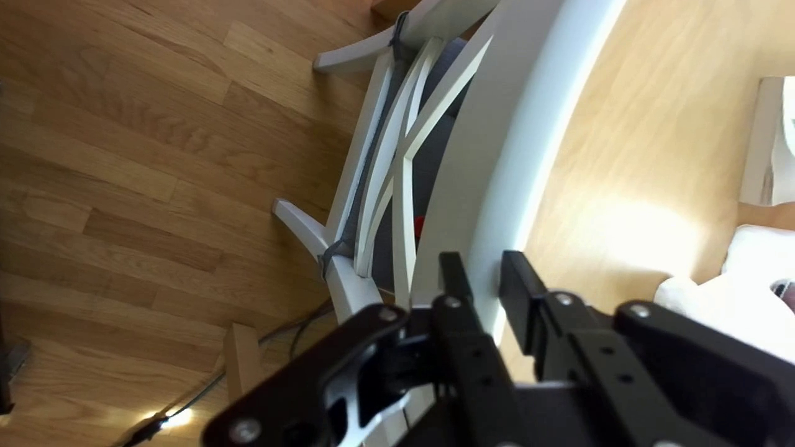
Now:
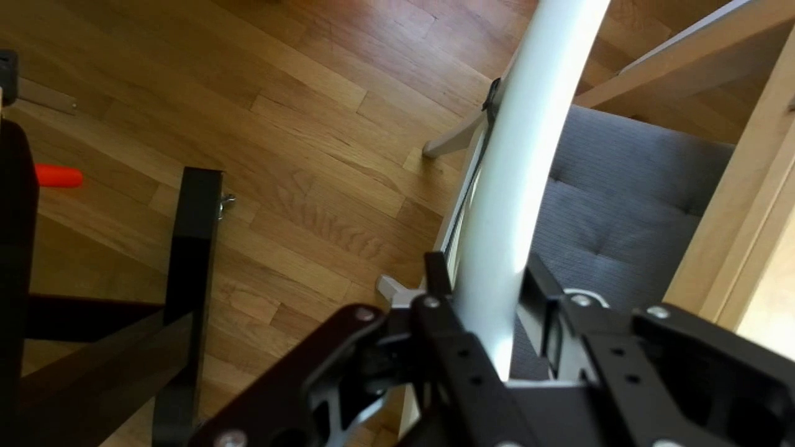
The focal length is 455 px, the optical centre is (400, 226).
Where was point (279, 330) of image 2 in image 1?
[96, 238]
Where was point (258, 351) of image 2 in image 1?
[75, 263]
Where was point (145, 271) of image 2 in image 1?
out of view
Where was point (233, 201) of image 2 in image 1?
out of view
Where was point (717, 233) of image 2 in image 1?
hidden
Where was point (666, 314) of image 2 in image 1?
on the gripper
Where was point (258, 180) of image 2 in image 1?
[30, 59]
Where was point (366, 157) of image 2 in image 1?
[176, 31]
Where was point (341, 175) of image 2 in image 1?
[146, 53]
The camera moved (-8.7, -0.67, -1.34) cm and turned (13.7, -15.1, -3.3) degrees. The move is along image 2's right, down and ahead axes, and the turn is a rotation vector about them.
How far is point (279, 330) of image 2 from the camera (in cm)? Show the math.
Match in image 1: (96, 238)
Lens distortion: small
Without the rotation = (96, 238) rotated by (-13.7, 15.1, 3.3) degrees = (238, 329)
Shift in x = 238 − 279 = -41 px
Pixels from centre = 238 − 400 = -162 px
Depth = (focal length × move right − pixels from centre × move ahead) ÷ shift = (455 × (-8.7) − (-162) × (-1.34)) ÷ (-41) = (-3958.5 − 217.08) ÷ (-41) = -4175.58 ÷ (-41) = 101.8 cm
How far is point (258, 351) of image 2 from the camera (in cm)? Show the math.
Match in image 1: (75, 263)
Lens distortion: small
Without the rotation = (75, 263) rotated by (-13.7, 15.1, 3.3) degrees = (217, 350)
Shift in x = 217 − 258 = -41 px
Pixels from centre = 217 − 400 = -183 px
Depth = (focal length × move right − pixels from centre × move ahead) ÷ shift = (455 × (-8.7) − (-183) × (-1.34)) ÷ (-41) = (-3958.5 − 245.22) ÷ (-41) = -4203.72 ÷ (-41) = 102.5 cm
